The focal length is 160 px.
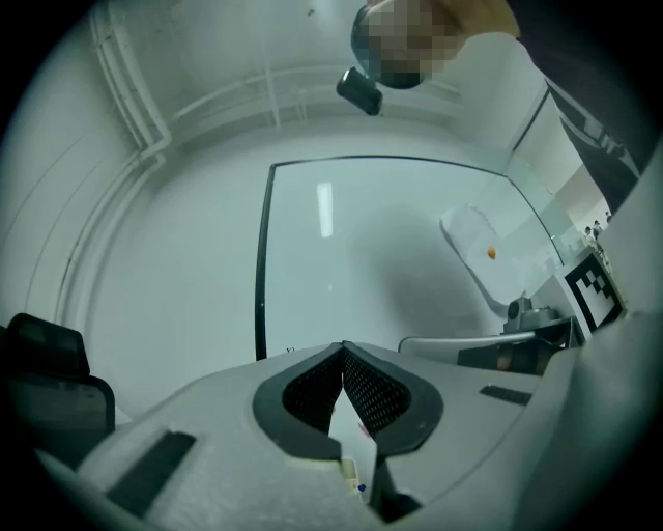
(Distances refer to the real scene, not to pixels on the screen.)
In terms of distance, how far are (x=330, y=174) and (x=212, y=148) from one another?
194.2cm

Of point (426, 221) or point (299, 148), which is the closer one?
point (426, 221)

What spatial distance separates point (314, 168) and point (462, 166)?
61.4 centimetres

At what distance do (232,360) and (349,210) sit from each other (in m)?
0.40

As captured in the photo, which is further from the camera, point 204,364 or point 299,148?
point 299,148

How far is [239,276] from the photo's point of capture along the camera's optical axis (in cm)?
29.5

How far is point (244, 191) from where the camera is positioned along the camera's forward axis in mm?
402

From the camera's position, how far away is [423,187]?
40.1 centimetres

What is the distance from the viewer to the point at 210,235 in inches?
13.40

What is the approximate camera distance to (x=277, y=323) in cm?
25.8

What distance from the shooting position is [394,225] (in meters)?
0.34

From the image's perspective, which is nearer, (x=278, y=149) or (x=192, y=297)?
(x=192, y=297)

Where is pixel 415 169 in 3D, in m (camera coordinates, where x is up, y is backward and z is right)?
(0.323, -0.440, 0.273)

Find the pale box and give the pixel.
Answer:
(349,470)

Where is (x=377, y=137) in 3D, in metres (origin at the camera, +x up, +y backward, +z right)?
(1.143, -1.133, 0.384)

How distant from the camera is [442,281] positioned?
28.6 centimetres

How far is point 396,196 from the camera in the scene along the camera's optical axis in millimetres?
381

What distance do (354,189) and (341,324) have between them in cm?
33.5
